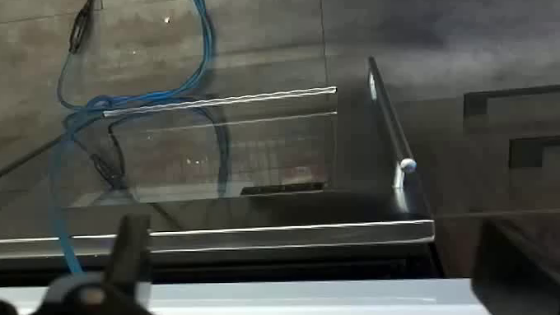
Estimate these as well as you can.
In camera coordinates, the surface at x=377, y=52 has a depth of 4.0 feet.
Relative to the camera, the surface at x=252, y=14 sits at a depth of 4.1 feet.
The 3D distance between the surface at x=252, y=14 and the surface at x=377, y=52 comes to 0.9 feet.
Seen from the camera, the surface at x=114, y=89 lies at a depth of 4.3 feet.
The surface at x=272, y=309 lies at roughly 1.5 feet from the camera.
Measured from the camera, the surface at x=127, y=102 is 3.9 feet away.
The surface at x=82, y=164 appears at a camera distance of 2.6 feet.
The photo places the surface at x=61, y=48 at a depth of 4.2 feet.
